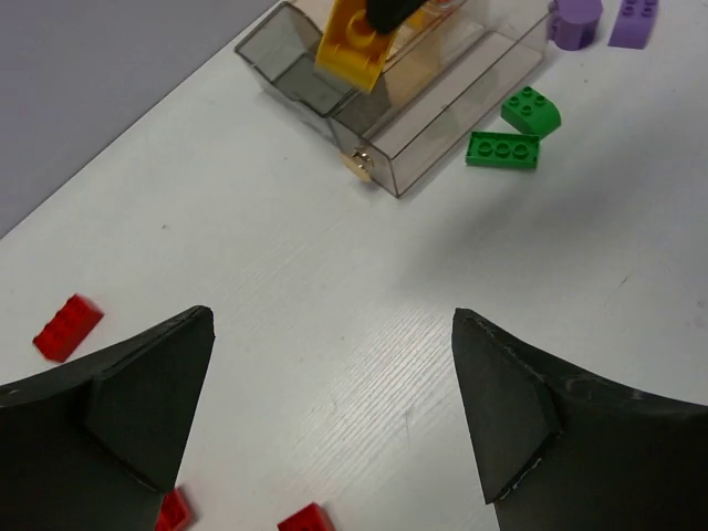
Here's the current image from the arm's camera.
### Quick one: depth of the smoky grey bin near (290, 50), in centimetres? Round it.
51 centimetres

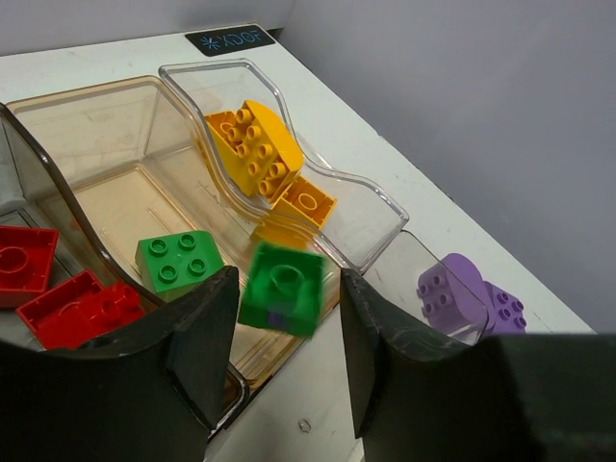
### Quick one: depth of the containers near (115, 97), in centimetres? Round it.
20 centimetres

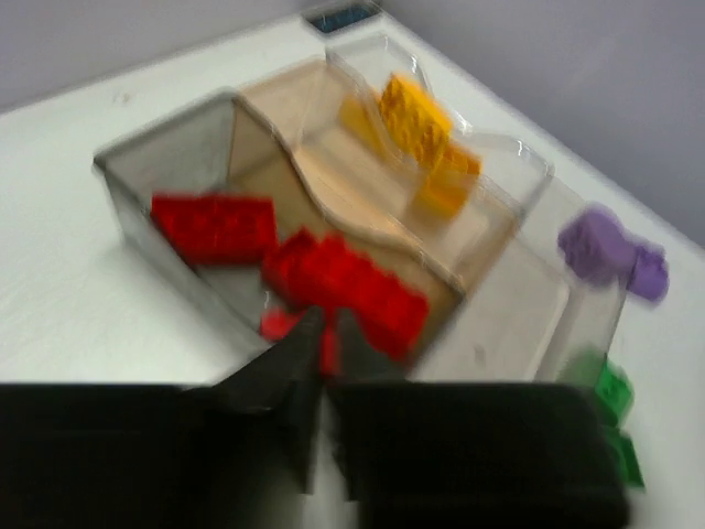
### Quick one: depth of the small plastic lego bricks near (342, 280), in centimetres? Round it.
20 centimetres

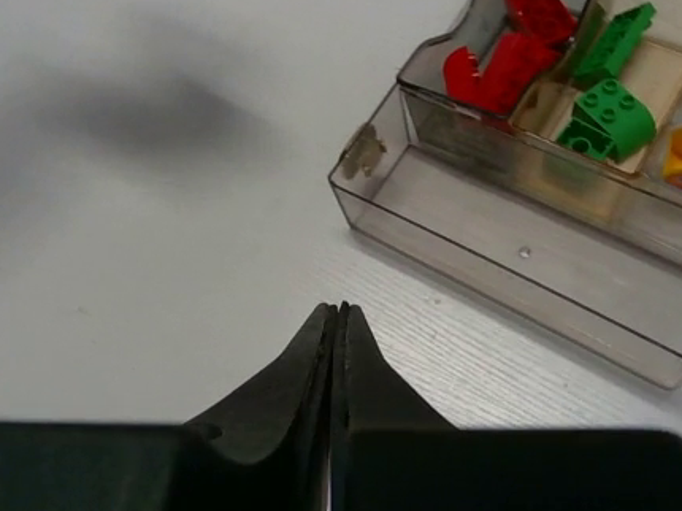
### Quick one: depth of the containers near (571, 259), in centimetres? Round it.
38 centimetres

